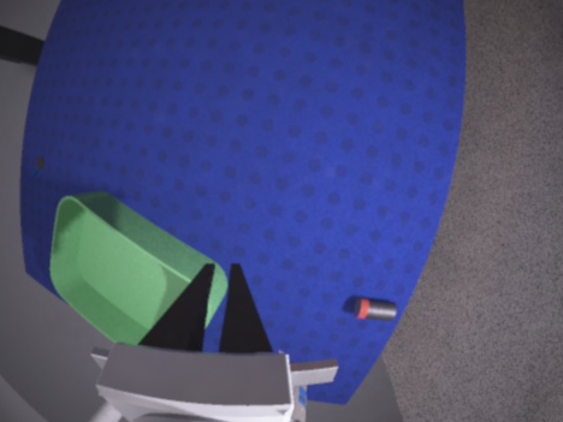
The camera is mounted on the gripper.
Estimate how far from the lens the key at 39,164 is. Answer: 0.315 metres
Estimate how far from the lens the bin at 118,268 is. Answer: 0.334 metres
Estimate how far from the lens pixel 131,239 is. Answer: 0.256 metres
